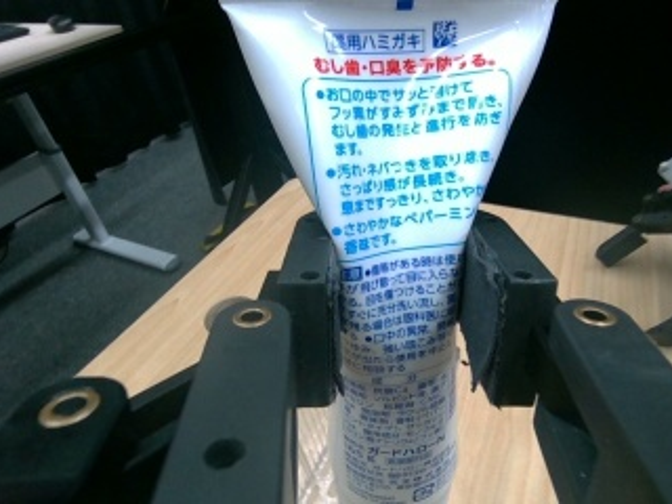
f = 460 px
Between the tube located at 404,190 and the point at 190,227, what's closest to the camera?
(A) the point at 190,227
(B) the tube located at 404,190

(B)

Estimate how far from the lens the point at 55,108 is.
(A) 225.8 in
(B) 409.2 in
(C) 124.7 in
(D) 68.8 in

(D)

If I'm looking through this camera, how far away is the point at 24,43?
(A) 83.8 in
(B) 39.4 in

(B)

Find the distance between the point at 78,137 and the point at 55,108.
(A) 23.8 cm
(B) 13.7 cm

(B)

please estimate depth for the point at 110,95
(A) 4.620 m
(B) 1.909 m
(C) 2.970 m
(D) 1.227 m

(B)

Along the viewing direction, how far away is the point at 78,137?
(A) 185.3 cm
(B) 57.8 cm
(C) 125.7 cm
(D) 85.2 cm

(A)

